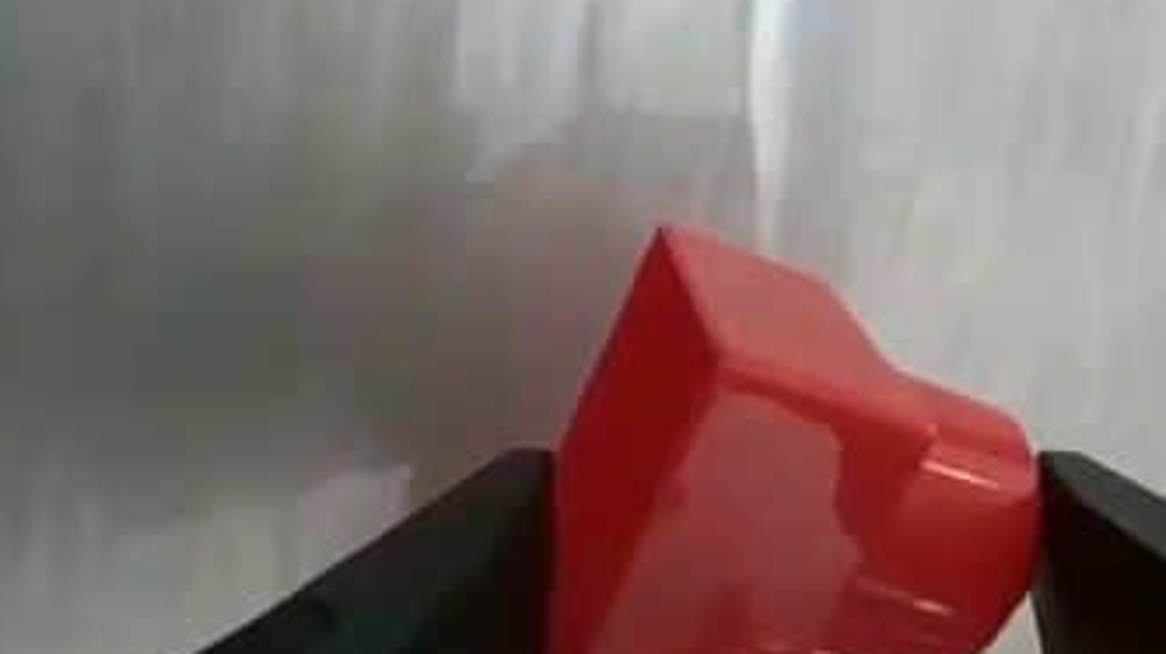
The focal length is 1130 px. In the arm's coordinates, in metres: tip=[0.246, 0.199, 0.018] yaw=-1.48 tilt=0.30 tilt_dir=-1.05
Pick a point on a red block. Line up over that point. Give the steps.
Red block: pixel (761, 568)
Going straight down, the gripper lands at: (798, 515)
Offset right in the picture: about -0.010 m
Offset up in the picture: about 0.005 m (as if seen from straight overhead; perspective puts the point's pixel below the landing spot)
Picture right, in the arm's axes = (cos(yaw), sin(yaw)) = (cos(-1.48), sin(-1.48)) = (0.091, -0.996)
Picture up, in the arm's axes = (-sin(yaw), cos(yaw)) = (0.996, 0.091)
Move = offset right * picture right + offset up * picture up = -0.010 * (0.091, -0.996) + 0.005 * (0.996, 0.091) = (0.004, 0.010) m
Target = tip + move = (0.246, 0.199) + (0.004, 0.010) = (0.250, 0.209) m
Distance to move = sqrt(0.004^2 + 0.010^2) = 0.011 m
Lined up before the move (within 0.02 m)? 0.011 < 0.02, so yes
